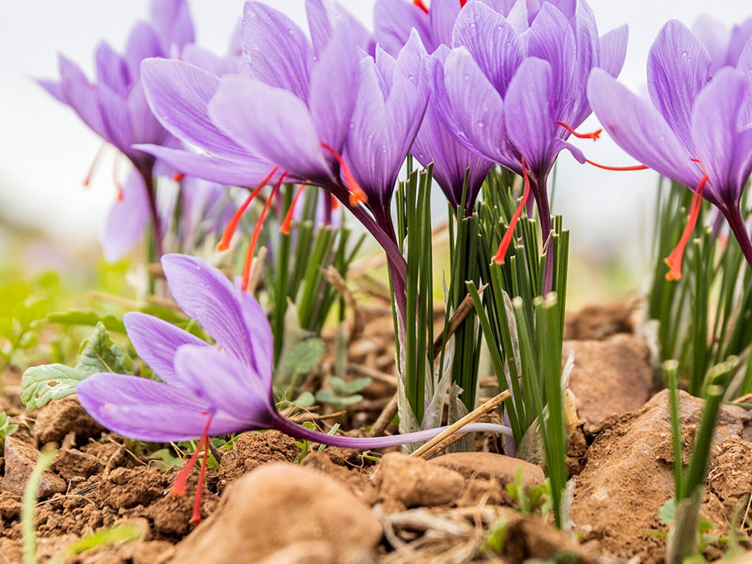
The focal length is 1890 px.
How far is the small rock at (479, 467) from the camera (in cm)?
42.8
